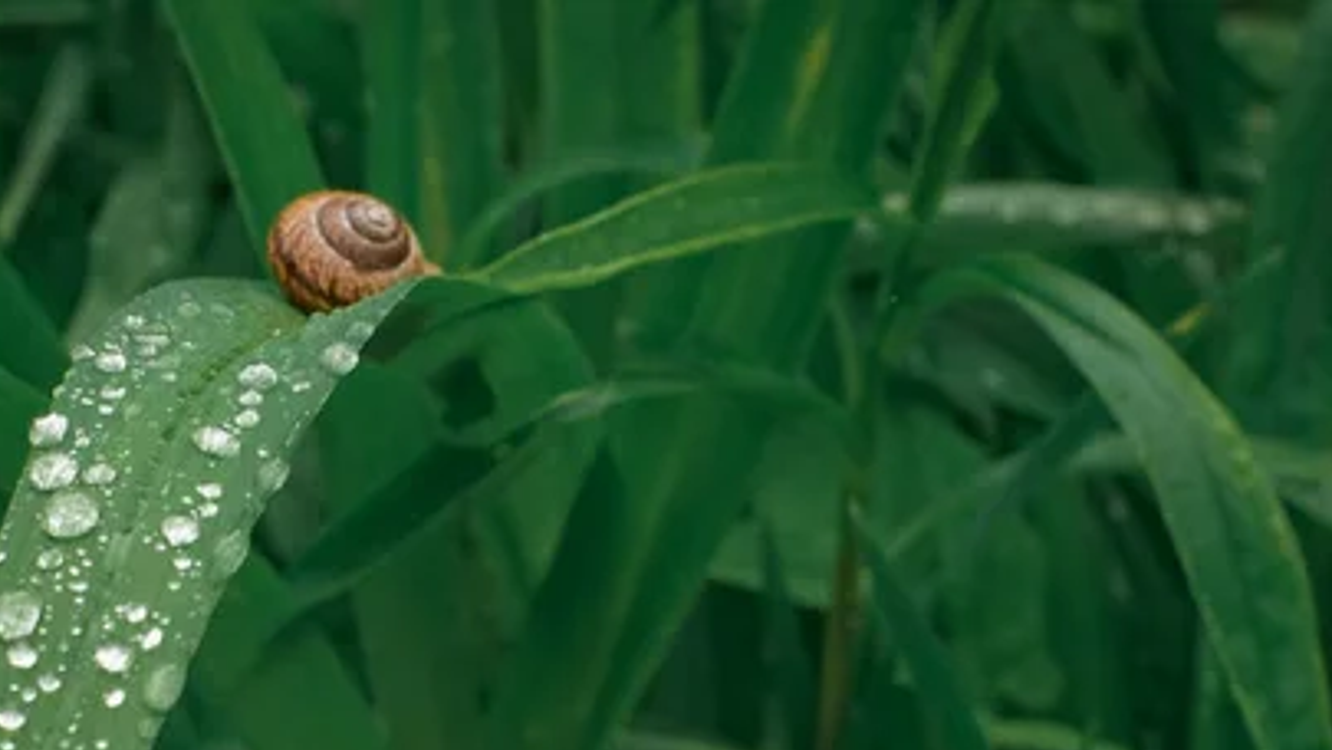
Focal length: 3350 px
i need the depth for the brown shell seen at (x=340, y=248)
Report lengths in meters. 0.43 m
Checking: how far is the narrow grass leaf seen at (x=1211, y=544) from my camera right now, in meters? 0.45 m
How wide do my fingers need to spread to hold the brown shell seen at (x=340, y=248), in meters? 0.02 m
